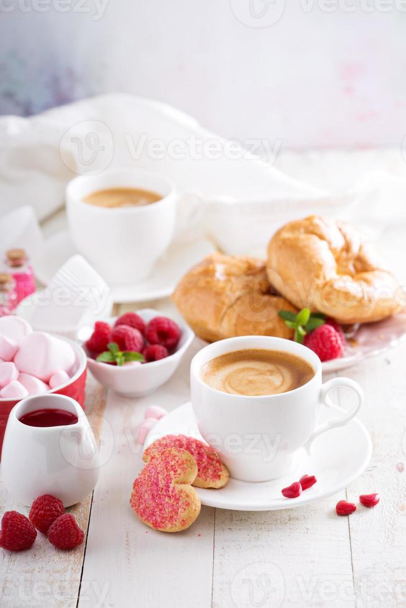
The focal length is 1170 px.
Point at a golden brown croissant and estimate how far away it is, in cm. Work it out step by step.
Pixel: (331, 271)
Opposite edges: (272, 237), (399, 308)
Apparent size = √((399 − 272)² + (308 − 237)²) = 145 px
True size ≈ 10.7 cm
Distance from the camera = focal length × true size ÷ apparent size = 1170 × 10.7 ÷ 145 = 86.3 cm
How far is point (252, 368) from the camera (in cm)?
72.2
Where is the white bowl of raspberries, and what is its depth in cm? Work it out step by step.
Pixel: (136, 350)
Opposite edges: (89, 365), (193, 334)
Apparent size = √((193 − 89)² + (365 − 334)²) = 109 px
True size ≈ 7.7 cm
Distance from the camera = focal length × true size ÷ apparent size = 1170 × 7.7 ÷ 109 = 82.7 cm
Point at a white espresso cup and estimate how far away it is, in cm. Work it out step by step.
Pixel: (265, 416)
Opposite edges: (195, 416), (359, 406)
Apparent size = √((359 − 195)² + (416 − 406)²) = 164 px
True size ≈ 9.7 cm
Distance from the camera = focal length × true size ÷ apparent size = 1170 × 9.7 ÷ 164 = 69.2 cm
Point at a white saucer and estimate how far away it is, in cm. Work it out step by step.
Pixel: (266, 495)
Opposite edges: (144, 447), (364, 467)
Apparent size = √((364 − 144)² + (467 − 447)²) = 221 px
True size ≈ 13.4 cm
Distance from the camera = focal length × true size ÷ apparent size = 1170 × 13.4 ÷ 221 = 70.9 cm
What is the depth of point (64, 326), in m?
0.85
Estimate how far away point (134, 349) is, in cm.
82.9
